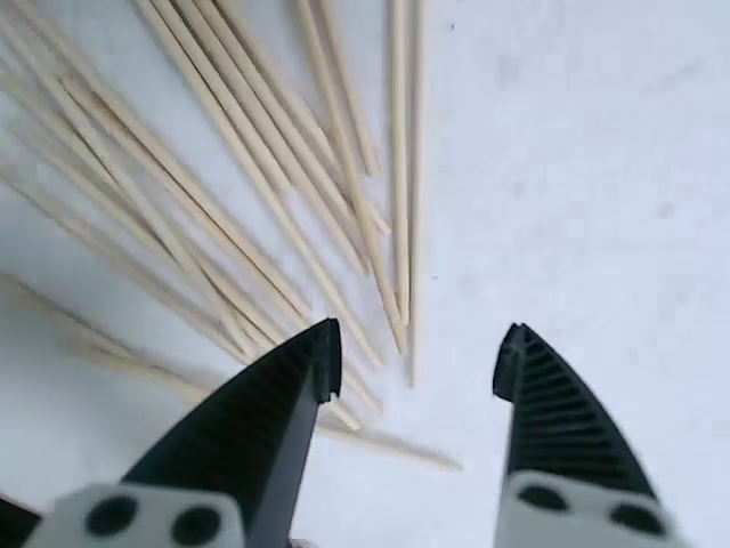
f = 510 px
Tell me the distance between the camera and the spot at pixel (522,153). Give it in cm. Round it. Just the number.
21
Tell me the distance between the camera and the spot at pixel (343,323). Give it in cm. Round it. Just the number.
23
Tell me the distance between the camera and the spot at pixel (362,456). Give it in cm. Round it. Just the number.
25
